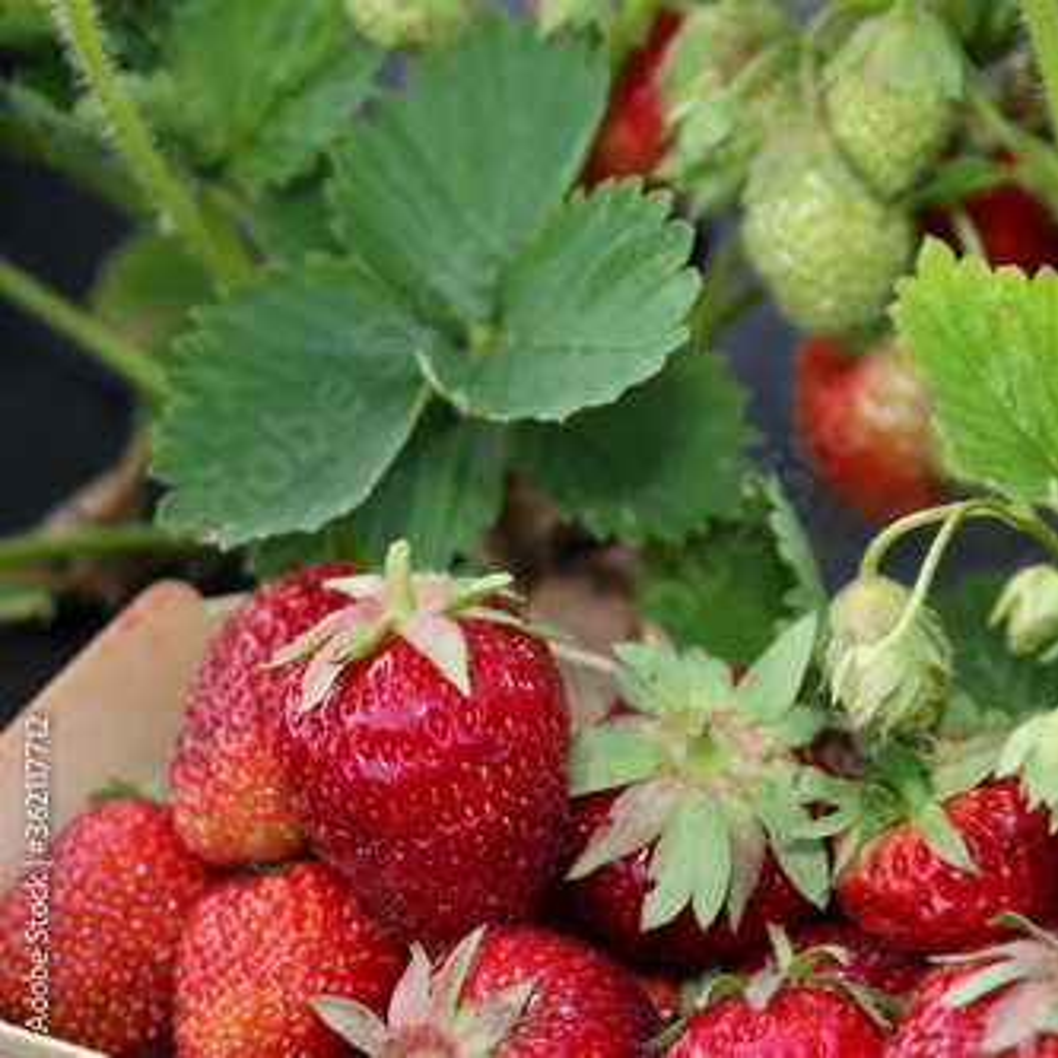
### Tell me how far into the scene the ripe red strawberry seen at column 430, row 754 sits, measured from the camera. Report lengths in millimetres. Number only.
339

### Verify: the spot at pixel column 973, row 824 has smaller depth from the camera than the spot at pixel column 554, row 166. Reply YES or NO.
YES

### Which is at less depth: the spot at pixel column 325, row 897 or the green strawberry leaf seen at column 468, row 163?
spot at pixel column 325, row 897

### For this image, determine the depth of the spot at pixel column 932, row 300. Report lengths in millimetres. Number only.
337

